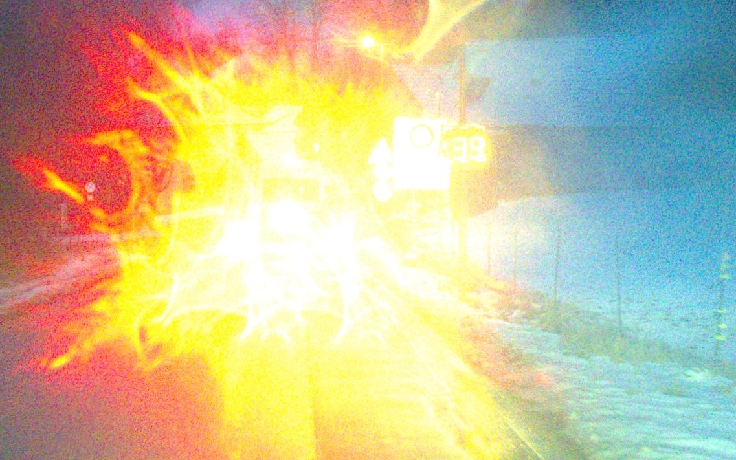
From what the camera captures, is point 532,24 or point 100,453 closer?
point 100,453

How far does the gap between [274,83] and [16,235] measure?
6804mm

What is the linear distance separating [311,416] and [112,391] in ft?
8.07

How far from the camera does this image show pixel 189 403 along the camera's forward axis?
614 inches

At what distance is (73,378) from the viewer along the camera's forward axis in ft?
58.8

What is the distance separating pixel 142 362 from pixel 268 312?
9.94m

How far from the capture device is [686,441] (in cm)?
1285

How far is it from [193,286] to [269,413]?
14.6 metres

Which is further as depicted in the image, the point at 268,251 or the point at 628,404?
the point at 268,251

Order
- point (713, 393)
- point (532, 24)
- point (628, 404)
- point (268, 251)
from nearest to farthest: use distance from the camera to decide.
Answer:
point (628, 404) < point (713, 393) < point (268, 251) < point (532, 24)

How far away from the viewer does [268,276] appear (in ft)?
97.3

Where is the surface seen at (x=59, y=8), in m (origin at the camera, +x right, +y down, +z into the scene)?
(-9.89, -7.09, 71.19)

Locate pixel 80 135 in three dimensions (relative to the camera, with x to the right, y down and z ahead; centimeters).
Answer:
(-655, -215, 5051)

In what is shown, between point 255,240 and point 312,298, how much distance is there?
3.57 ft

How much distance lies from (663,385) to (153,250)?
1330 centimetres

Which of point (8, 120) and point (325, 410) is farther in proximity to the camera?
point (8, 120)

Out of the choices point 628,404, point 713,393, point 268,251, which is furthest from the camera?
point 268,251

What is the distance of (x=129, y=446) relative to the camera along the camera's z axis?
12.9 meters

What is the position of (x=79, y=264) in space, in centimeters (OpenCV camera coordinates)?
(-771, 92, 5927)

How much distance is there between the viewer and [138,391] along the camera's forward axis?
16305mm

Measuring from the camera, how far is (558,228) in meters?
50.2

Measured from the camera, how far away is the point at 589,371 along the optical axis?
18013 mm

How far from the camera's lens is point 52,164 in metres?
50.2
